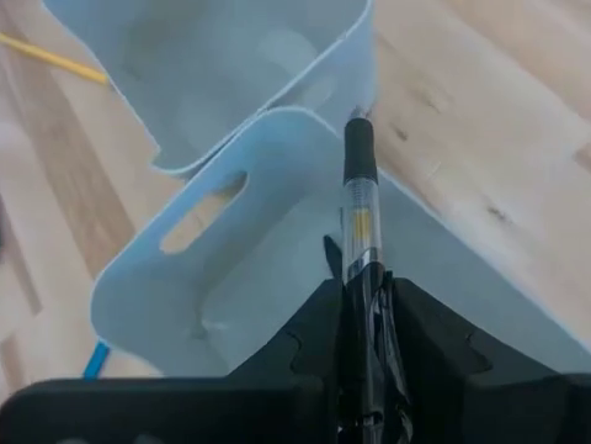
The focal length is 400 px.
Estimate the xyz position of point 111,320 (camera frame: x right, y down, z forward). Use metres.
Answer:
(-0.085, 0.046, 0.192)

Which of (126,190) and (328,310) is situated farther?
(126,190)

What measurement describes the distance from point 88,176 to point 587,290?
1.138 ft

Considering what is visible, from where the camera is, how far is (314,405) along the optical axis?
0.05 m

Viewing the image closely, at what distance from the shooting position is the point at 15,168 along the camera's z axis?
0.35 m

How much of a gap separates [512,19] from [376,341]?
252 mm

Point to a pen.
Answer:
(360, 199)

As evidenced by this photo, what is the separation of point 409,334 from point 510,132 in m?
0.19

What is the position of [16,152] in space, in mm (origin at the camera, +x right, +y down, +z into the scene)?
(-238, -60, 360)

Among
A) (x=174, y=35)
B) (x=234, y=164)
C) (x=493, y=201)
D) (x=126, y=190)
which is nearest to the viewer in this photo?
(x=234, y=164)

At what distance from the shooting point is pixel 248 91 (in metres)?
0.29

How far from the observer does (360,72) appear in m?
0.21

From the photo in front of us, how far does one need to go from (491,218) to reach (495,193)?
16 millimetres

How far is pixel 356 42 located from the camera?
0.19 meters

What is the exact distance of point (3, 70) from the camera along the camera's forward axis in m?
0.40

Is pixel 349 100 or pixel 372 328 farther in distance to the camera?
pixel 349 100

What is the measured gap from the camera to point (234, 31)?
313 millimetres

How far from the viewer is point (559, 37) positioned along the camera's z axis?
231 millimetres
